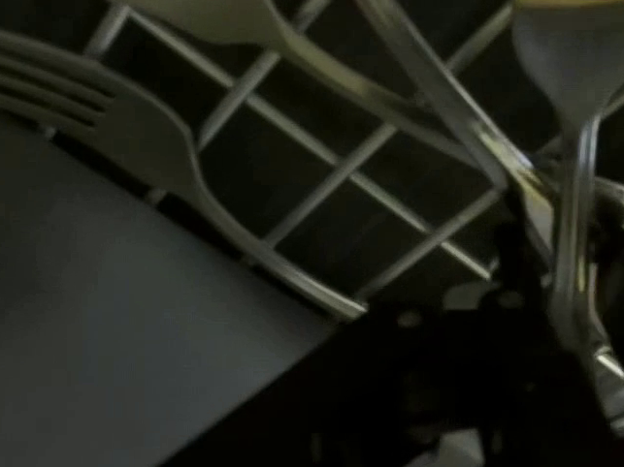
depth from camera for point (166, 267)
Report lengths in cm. 18.6 cm.
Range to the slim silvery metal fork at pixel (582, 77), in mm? 129 mm.
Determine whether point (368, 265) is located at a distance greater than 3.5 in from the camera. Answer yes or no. Yes.
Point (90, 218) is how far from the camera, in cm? 18.2 cm.
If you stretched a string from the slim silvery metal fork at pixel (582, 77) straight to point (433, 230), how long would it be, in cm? 7.0 cm.
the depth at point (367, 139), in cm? 17.5 cm.
